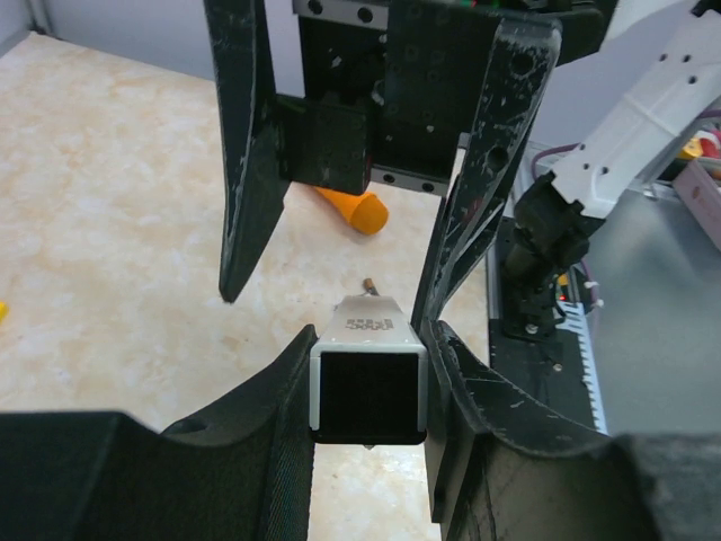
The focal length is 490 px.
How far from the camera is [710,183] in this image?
76.5 cm

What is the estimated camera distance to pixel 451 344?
0.412 ft

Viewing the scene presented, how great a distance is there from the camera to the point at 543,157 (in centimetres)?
81.7

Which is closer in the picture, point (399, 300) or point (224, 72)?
point (224, 72)

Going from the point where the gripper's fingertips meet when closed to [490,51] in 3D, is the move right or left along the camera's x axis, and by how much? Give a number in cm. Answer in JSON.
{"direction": "right", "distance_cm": 4.1}

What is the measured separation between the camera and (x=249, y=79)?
7.24 inches

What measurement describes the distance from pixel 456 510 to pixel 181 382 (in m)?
0.408

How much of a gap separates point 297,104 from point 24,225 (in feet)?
1.497

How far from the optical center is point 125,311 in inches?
19.31

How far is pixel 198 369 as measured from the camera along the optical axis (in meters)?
0.470

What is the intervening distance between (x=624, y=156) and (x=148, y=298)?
493 mm

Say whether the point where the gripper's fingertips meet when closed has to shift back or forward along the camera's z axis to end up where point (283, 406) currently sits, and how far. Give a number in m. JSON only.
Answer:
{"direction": "back", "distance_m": 0.064}

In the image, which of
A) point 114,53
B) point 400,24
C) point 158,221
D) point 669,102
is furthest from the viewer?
point 114,53

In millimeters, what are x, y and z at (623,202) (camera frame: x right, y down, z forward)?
(435, -113, 785)

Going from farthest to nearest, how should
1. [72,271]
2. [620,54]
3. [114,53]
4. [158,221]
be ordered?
[114,53], [620,54], [158,221], [72,271]

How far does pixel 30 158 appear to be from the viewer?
0.585m

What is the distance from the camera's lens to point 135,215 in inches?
22.29

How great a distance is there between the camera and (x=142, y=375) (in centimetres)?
45.5

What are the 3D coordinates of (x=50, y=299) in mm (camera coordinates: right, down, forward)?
(-303, 28, 482)

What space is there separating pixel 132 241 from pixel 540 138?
2.168 feet

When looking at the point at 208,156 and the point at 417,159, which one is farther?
the point at 208,156

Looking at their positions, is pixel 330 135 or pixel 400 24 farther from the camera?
pixel 330 135

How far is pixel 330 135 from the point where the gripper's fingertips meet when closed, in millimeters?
109

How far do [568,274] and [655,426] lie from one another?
216mm

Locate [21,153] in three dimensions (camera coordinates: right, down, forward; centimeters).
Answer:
(-40.3, -13.9, 58.7)

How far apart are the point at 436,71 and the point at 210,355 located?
0.380 meters

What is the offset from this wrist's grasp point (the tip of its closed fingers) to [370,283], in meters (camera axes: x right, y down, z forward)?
(0.006, -0.004, 0.420)
